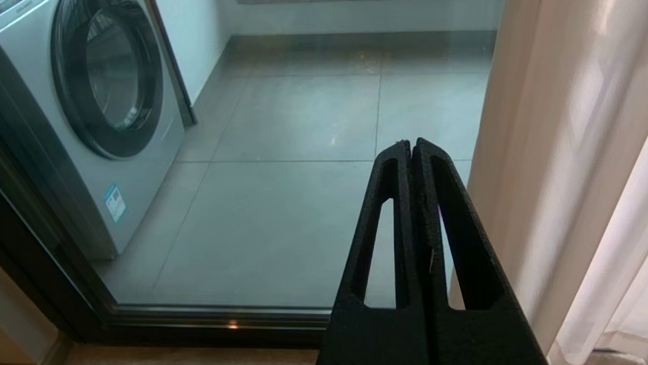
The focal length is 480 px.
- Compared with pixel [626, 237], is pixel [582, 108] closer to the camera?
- Yes
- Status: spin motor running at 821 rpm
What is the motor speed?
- The motor is running at 821 rpm.
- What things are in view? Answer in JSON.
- ["washing machine", "glass door", "tiled floor", "curtain", "black gripper"]
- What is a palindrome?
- A palindrome is a word or phrase that reads the same forwards and backwards.
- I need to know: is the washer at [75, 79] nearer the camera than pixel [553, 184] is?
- No
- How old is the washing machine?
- Can't tell from the photo.
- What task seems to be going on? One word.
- Unclear
